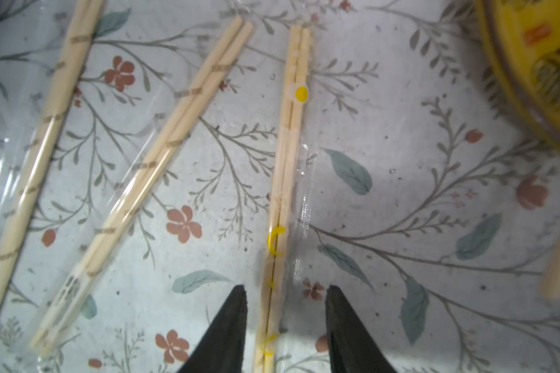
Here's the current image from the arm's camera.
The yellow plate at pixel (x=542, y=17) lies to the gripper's right.
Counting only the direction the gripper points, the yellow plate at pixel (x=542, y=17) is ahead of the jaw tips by 3.6 centimetres.
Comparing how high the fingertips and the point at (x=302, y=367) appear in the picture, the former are higher.
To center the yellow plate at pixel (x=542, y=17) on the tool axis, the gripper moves 9.4 centimetres to the right and 9.9 centimetres up.
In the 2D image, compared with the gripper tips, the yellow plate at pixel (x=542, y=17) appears higher.
